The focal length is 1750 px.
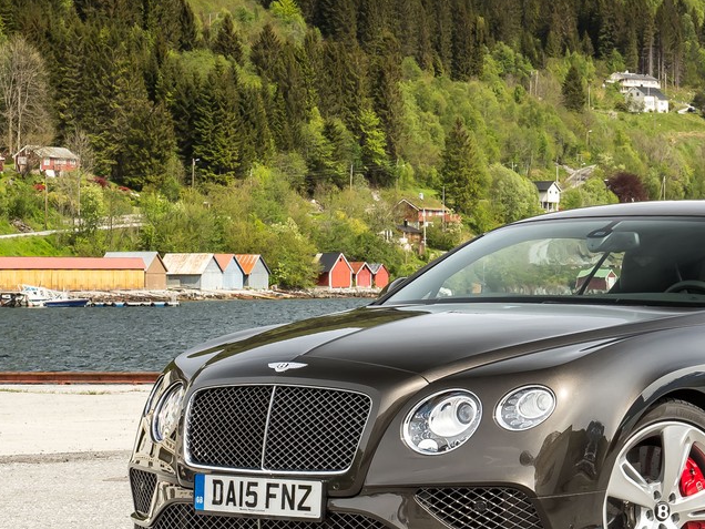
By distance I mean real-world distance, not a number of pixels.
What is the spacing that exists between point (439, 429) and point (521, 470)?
33 centimetres

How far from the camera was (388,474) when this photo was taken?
6.16 metres

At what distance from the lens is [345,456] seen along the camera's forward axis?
626cm

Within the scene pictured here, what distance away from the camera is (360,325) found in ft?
23.0

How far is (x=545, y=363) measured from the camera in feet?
20.5

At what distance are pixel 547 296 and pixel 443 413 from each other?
138 centimetres

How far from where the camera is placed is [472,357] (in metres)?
6.31

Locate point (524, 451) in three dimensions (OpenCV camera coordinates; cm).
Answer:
(60, 65, 609)

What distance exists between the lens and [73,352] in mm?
73067

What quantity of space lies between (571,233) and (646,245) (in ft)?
1.35

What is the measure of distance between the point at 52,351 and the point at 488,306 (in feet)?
224

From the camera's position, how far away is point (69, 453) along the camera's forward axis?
1399 cm

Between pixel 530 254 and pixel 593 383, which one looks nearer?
pixel 593 383

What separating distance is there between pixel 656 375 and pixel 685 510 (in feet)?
1.77

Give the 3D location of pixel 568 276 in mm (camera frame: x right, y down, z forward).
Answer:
(929, 53, 7514)

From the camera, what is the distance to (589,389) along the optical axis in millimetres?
6213

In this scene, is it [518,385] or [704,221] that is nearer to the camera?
[518,385]

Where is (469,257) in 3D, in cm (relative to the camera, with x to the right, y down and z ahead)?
(54, -3, 805)

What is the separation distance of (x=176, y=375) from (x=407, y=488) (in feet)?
4.22

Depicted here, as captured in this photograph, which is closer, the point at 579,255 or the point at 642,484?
the point at 642,484

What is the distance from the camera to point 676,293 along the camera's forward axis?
716 cm
